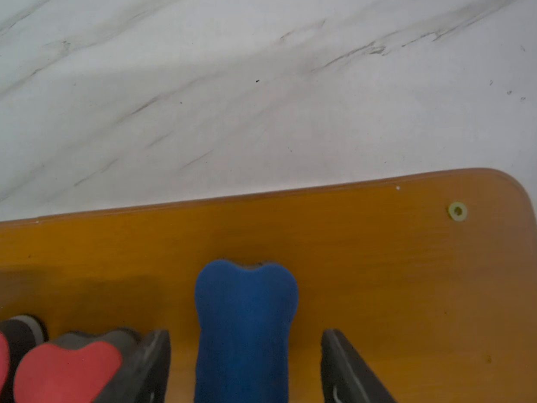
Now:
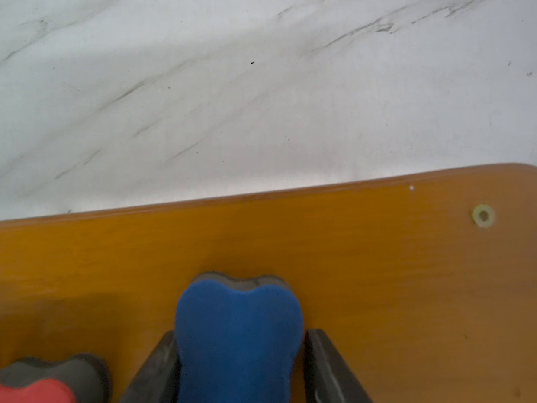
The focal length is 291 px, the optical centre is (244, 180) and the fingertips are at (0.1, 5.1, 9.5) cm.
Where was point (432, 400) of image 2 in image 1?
[418, 366]
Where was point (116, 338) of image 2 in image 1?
[149, 314]
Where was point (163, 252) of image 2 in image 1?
[190, 241]
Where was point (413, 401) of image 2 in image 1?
[402, 367]
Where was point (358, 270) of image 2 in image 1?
[353, 256]
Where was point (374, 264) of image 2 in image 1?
[366, 251]
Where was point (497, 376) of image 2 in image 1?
[472, 345]
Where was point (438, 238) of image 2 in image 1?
[420, 229]
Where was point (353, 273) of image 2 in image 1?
[349, 259]
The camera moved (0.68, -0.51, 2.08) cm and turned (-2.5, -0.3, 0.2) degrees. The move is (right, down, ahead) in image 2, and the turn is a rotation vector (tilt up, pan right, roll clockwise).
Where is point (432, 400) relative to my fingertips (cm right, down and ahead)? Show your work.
Match in image 1: (418, 366)
Lens distortion: small
Corrected for the turn = (418, 366) rotated by (2.5, 0.3, -0.2) degrees = (416, 349)
Shift in y = 349 - 400 = -51 px
Pixels from centre = 349 - 180 = 169 px
Depth = (focal length * move down - pixels from centre * move ahead) / shift = (291 * (-0.51) - 169 * 2.08) / (-51) = (-148.41 - 351.52) / (-51) = -499.93 / (-51) = 9.8 cm
Right of the camera ~ 6.4 cm
Down from the camera ~ 6.9 cm
Offset = (right, down, depth) - fingertips = (6.4, 6.9, 9.8) - (0.1, 5.1, 9.5) = (6.3, 1.8, 0.3) cm
Between the fingers? no
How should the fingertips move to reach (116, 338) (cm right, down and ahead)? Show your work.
Match in image 1: (149, 314)
Lens distortion: small
Corrected for the turn = (149, 314) rotated by (2.5, 0.3, -0.2) degrees = (153, 299)
Shift in y = 299 - 338 = -39 px
Pixels from centre = 299 - 180 = 119 px
Depth = (focal length * move down - pixels from centre * move ahead) / shift = (291 * (-0.51) - 119 * 2.08) / (-39) = (-148.41 - 247.52) / (-39) = -395.93 / (-39) = 10.2 cm
Right of the camera ~ -4.5 cm
Down from the camera ~ 5.2 cm
Offset = (right, down, depth) - fingertips = (-4.5, 5.2, 10.2) - (0.1, 5.1, 9.5) = (-4.6, 0.1, 0.7) cm
Between the fingers? maybe
